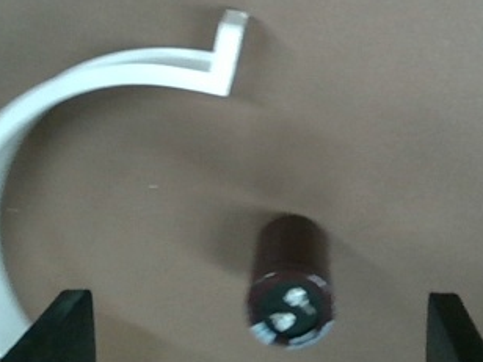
I'd like the distance from the camera to the capacitor at <290, 309>. Roughly is fine.
Answer: 20 centimetres.
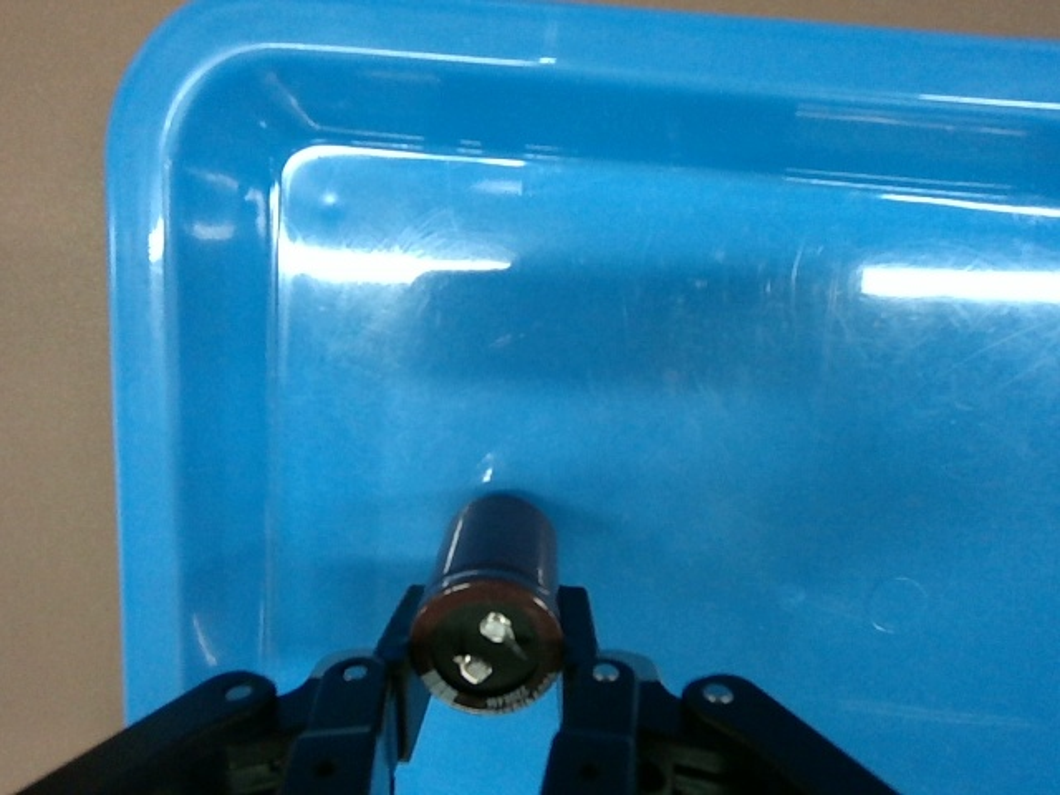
I'd like the distance from the camera to the capacitor at <487, 633>. Roughly is fine.
Answer: 12 centimetres.
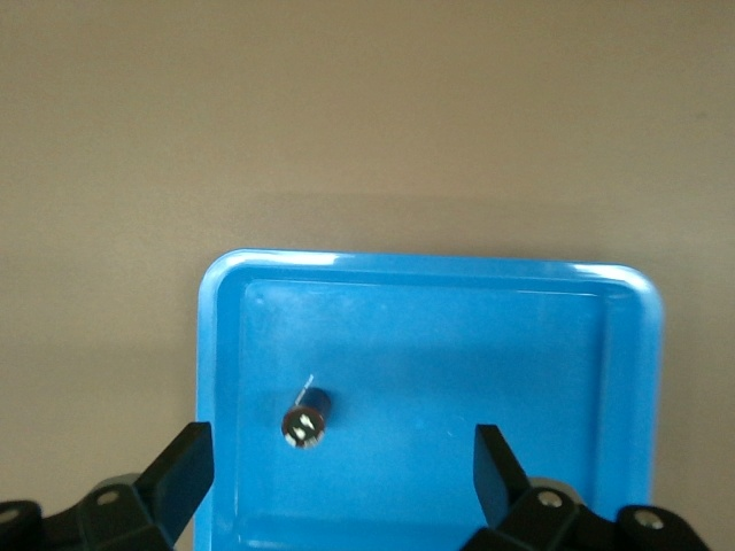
I'd like the distance from the camera to the capacitor at <304, 421>. Roughly is fine.
Answer: 30 centimetres.
